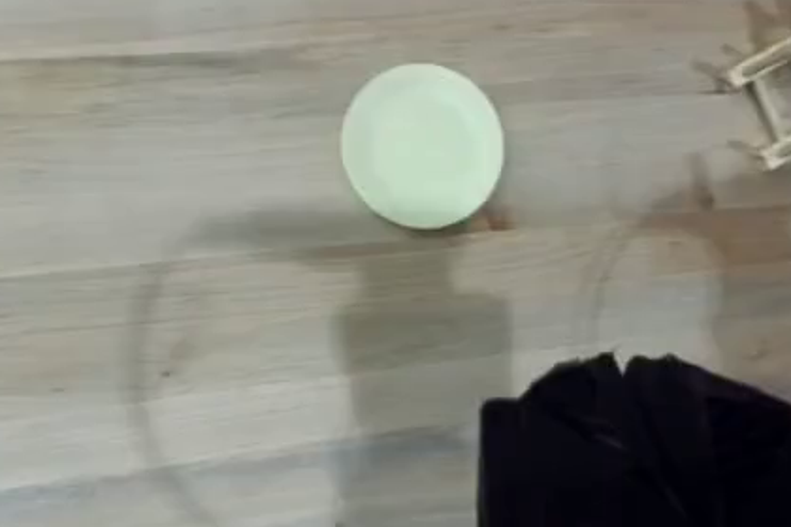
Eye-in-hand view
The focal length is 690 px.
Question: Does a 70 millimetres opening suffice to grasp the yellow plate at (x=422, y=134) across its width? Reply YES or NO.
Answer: NO

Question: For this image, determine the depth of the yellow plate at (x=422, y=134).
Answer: 488 millimetres from the camera.

